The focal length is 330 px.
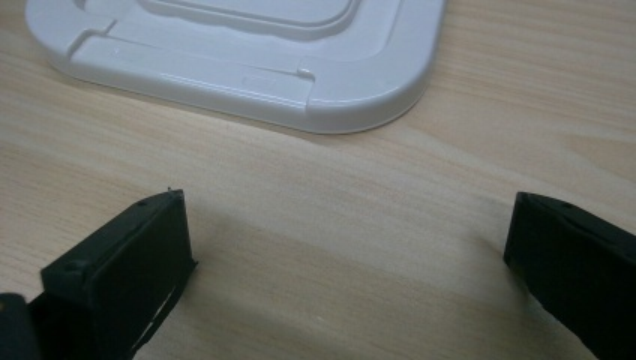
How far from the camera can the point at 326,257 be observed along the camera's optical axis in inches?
3.83

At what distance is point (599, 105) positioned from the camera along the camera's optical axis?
122 mm

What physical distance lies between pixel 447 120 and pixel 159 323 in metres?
0.11

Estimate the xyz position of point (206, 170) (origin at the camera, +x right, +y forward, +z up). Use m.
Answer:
(-0.038, 0.111, 0.003)

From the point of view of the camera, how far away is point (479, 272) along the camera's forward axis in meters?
0.10

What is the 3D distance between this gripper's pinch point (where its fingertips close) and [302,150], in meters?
0.02

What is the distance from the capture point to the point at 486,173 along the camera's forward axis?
0.360ft

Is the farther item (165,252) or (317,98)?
(317,98)

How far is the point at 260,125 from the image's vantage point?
4.69 inches

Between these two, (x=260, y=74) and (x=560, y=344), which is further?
(x=260, y=74)

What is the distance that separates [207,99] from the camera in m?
0.12

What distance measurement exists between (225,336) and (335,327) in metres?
0.03

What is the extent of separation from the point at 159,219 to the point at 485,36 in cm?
14.5

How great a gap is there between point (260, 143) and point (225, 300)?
5.3 centimetres

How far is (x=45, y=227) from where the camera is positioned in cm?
10.2

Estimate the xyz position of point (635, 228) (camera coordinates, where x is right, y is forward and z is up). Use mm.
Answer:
(98, 100, -15)

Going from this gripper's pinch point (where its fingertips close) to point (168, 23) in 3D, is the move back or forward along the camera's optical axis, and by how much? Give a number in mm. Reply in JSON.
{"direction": "forward", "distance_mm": 24}

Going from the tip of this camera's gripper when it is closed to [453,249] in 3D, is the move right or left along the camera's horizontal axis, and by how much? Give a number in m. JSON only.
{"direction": "right", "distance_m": 0.032}

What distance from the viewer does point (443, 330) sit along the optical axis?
0.288ft

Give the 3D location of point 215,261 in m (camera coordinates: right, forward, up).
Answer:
(-0.030, 0.097, -0.024)

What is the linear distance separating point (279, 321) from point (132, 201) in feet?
0.20

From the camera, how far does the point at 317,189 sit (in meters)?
0.11

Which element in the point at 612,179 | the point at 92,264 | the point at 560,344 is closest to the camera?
the point at 92,264

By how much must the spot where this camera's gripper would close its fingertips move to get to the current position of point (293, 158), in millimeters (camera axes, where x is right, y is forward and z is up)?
(-17, 0, 14)

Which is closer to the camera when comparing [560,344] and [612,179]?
[560,344]

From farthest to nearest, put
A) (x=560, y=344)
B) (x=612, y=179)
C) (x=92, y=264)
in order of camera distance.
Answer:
(x=612, y=179), (x=560, y=344), (x=92, y=264)

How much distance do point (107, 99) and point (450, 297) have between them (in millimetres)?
140
